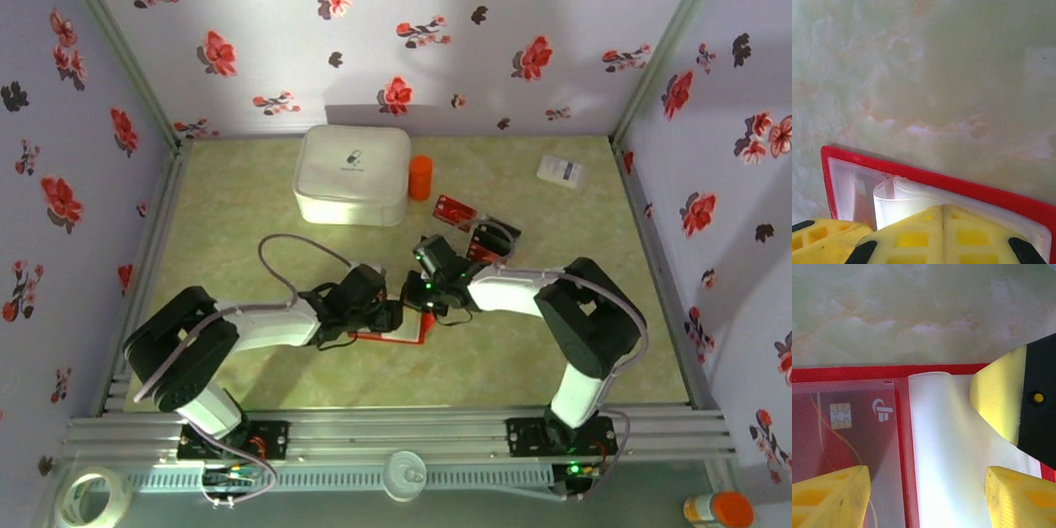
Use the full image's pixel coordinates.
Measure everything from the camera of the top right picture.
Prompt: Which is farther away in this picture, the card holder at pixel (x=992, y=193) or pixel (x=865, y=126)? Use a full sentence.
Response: Of the card holder at pixel (x=992, y=193) and pixel (x=865, y=126), the one with the larger depth is pixel (x=865, y=126).

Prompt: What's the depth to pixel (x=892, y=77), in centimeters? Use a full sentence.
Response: The camera sees pixel (x=892, y=77) at a depth of 10.6 cm.

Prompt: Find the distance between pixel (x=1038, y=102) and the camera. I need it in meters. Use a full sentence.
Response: From the lens, pixel (x=1038, y=102) is about 0.069 m away.

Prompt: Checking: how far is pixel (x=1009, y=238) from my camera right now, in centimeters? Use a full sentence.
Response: From the lens, pixel (x=1009, y=238) is about 6.2 cm away.

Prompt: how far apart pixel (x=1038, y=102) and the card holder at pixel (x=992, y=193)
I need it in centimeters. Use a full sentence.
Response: From pixel (x=1038, y=102) to the card holder at pixel (x=992, y=193) it is 4.0 cm.

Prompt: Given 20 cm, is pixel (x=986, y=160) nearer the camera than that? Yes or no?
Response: Yes

